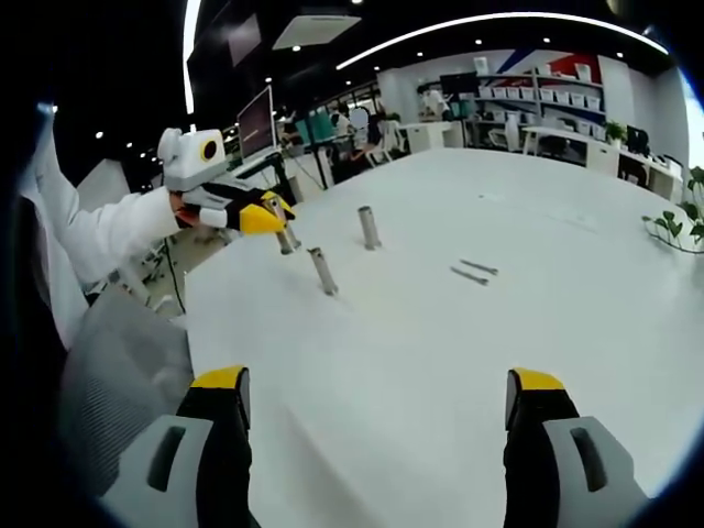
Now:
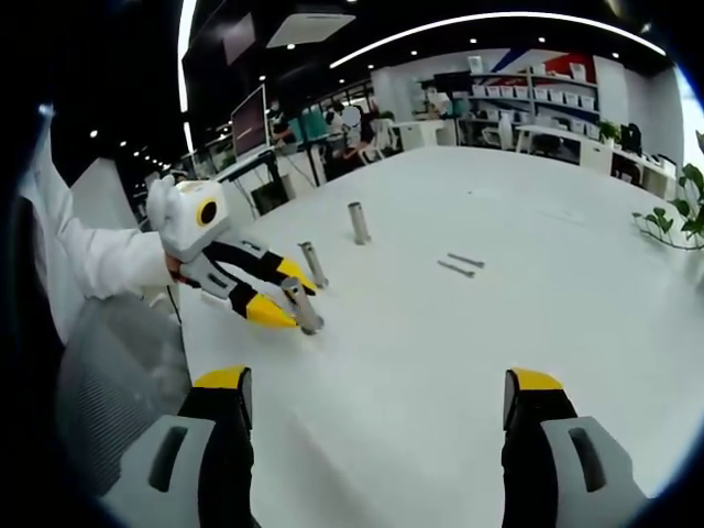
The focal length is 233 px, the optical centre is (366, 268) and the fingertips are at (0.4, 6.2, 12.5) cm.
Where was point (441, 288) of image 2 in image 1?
[453, 295]
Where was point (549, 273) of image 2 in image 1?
[560, 279]
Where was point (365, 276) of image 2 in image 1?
[376, 283]
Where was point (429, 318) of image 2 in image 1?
[441, 326]
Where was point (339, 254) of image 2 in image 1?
[349, 260]
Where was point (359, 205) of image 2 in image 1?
[369, 209]
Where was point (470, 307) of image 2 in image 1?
[482, 315]
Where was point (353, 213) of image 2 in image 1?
[363, 218]
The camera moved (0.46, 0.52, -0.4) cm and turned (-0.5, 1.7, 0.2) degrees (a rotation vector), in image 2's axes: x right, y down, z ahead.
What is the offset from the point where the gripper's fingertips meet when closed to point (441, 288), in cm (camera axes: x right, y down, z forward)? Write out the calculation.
Match in image 1: (453, 295)
Lens distortion: small
Without the rotation = (453, 295) rotated by (0.5, -1.7, -0.2) degrees = (445, 292)
Parallax in x = 445 - 441 = 4 px, too small to triangulate
Depth by eye ≈ 25.2 cm
Right of the camera ≈ 8.3 cm
Down from the camera ≈ 2.2 cm
From the fingertips = (right, down, depth) - fingertips = (8.3, 2.2, 25.2) - (0.4, 6.2, 12.5) = (7.9, -4.0, 12.7) cm
Between the fingers? no
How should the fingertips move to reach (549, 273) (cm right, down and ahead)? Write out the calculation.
Match in image 1: (560, 279)
Lens distortion: too large to triangulate
Depth by eye ≈ 22.2 cm
Right of the camera ≈ 22.4 cm
Down from the camera ≈ 0.6 cm
From the fingertips = (right, down, depth) - fingertips = (22.4, 0.6, 22.2) - (0.4, 6.2, 12.5) = (22.0, -5.6, 9.7) cm
Between the fingers? no
